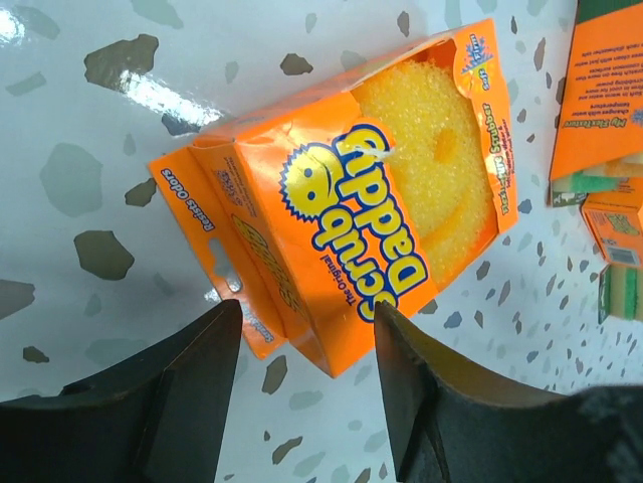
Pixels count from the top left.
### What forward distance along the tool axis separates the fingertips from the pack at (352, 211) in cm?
About 2.5 cm

